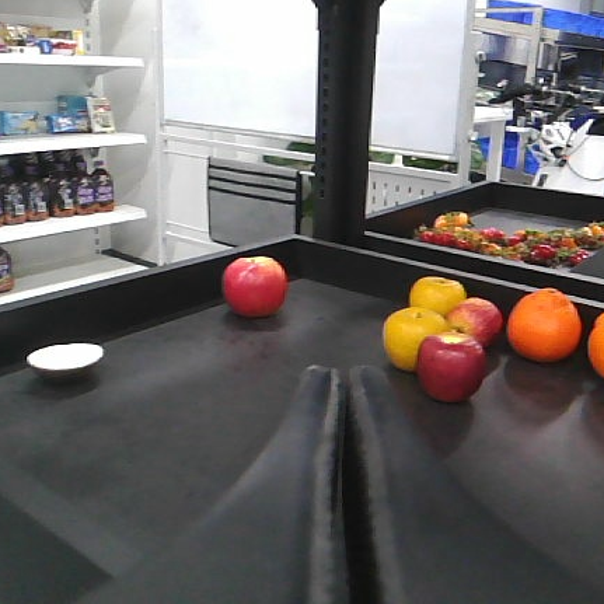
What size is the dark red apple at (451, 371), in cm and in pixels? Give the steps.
True size ≈ 7.7 cm
Edges: (451, 332), (451, 401)
Size in pixels = 401 - 332 = 69 px
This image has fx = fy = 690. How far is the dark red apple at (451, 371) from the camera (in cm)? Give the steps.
Depth = focal length × true size / size in pixels = 690 × 7.7 / 69 = 77.0 cm
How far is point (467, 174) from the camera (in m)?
1.886
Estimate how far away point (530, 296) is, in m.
0.920
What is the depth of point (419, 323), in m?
0.852
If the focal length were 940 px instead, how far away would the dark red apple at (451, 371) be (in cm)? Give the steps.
Depth = focal length × true size / size in pixels = 940 × 7.7 / 69 = 104.9 cm
